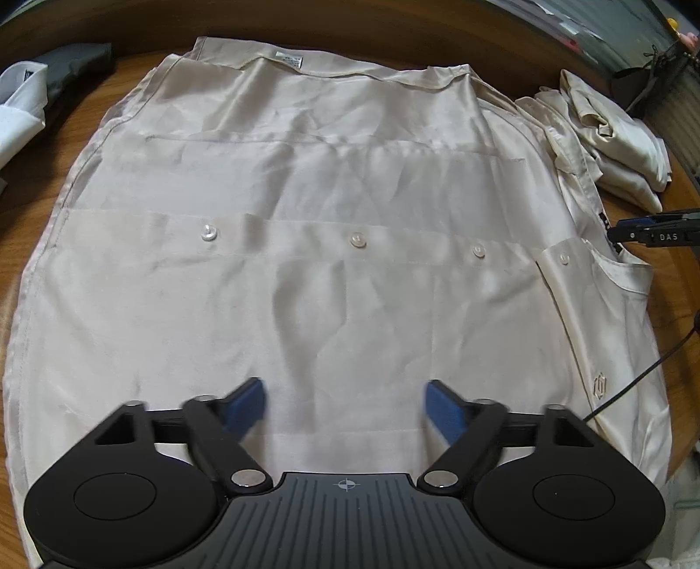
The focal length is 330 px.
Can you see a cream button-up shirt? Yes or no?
yes

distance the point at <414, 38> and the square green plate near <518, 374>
I can't tell, because I don't see any square green plate.

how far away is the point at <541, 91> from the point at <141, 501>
56.7 cm

